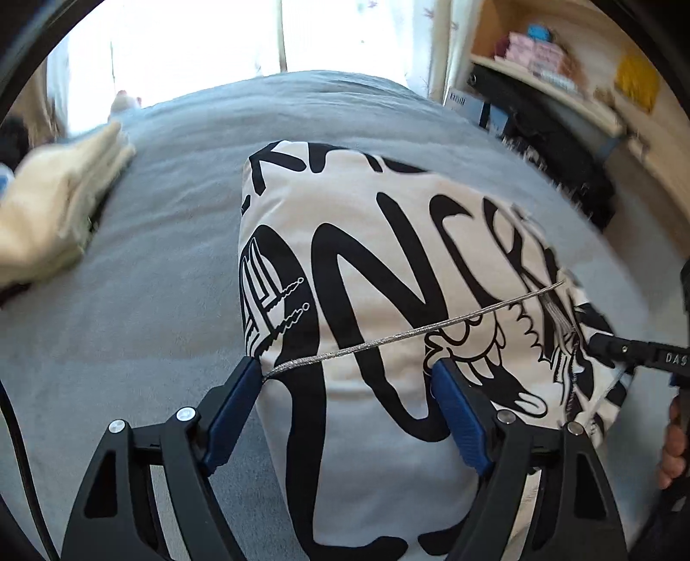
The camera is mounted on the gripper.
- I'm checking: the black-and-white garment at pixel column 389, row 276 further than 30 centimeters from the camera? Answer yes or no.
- no
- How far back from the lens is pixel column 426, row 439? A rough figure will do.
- 9 centimeters
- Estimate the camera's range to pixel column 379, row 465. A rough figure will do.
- 9 centimeters
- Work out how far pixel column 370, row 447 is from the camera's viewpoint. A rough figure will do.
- 9 centimeters
